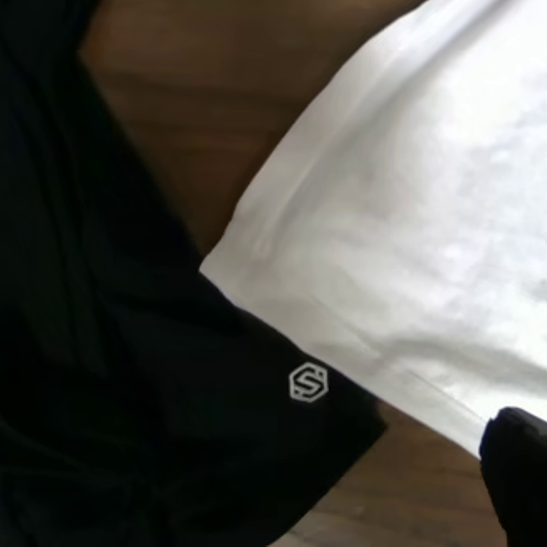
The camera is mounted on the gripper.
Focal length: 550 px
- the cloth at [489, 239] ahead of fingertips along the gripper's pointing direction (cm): 17.0
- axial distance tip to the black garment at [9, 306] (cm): 13.6
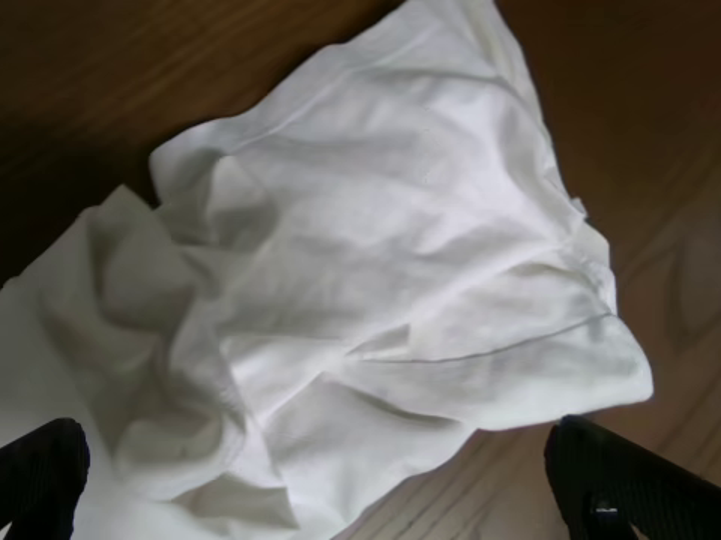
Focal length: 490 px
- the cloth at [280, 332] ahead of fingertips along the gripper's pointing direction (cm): 10.0
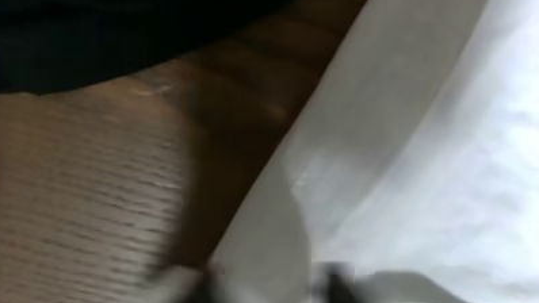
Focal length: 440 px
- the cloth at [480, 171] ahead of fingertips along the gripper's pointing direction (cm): 5.5
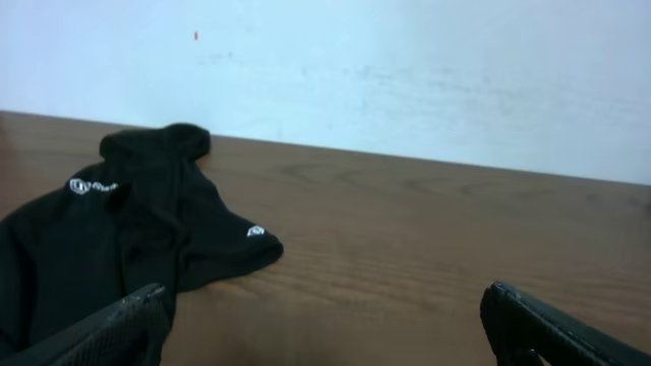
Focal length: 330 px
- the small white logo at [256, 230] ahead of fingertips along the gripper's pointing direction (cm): 23.8
